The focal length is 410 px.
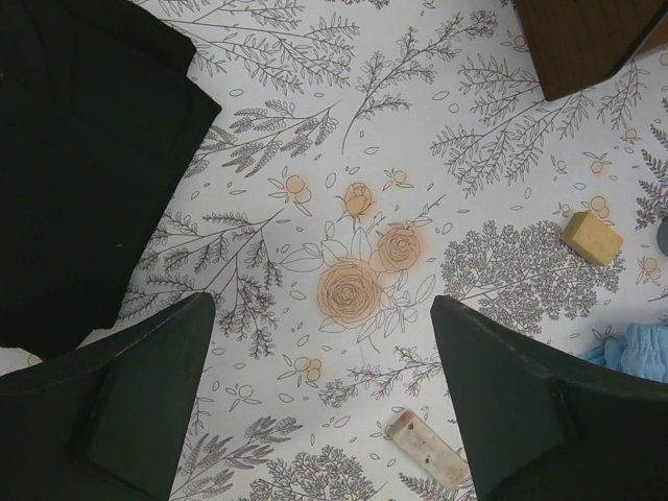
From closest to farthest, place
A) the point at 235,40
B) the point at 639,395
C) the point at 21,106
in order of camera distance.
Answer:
the point at 639,395, the point at 21,106, the point at 235,40

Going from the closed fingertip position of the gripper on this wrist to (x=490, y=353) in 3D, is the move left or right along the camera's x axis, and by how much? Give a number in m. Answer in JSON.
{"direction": "right", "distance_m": 0.041}

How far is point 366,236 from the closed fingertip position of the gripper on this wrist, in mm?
107

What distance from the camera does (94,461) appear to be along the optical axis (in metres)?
0.075

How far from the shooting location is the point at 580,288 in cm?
27.3

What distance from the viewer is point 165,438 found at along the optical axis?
0.354 ft

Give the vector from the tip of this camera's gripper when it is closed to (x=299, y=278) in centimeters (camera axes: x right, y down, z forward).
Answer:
(-1.5, -0.4, 9.4)

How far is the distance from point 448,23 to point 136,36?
0.180 meters

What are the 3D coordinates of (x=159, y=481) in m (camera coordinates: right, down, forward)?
(-0.043, 0.058, 0.104)

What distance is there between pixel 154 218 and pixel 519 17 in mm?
253

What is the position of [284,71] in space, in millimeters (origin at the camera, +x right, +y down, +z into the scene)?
(-24, -106, 236)

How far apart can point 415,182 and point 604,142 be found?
13.5 centimetres

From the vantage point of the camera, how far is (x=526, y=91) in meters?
0.259

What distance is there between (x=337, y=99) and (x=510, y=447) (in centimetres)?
20.5

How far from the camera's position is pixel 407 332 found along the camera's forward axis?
256mm

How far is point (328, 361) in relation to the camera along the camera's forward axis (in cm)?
24.9

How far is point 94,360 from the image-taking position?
8.4cm

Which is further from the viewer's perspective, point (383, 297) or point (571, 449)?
point (383, 297)

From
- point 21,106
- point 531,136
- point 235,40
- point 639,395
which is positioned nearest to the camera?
point 639,395

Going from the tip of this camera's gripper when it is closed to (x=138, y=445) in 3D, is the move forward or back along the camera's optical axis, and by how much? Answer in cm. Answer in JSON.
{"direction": "back", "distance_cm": 5.7}

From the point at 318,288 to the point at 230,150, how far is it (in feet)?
0.312

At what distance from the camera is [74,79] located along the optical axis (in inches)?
8.11

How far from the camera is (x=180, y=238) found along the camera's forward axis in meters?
0.232

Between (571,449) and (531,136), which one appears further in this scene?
(531,136)

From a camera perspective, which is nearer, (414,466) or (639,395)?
(639,395)

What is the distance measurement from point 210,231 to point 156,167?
0.045 meters

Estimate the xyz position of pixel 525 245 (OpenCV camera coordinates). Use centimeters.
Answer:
(13.0, -0.6, 26.5)
